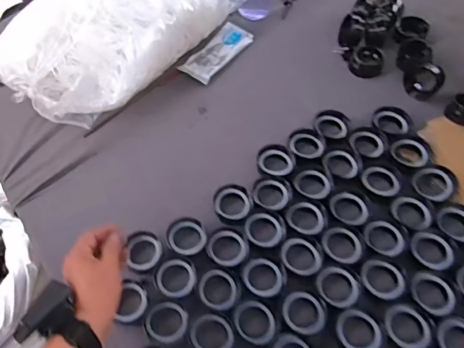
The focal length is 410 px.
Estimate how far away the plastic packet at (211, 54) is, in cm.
94.2
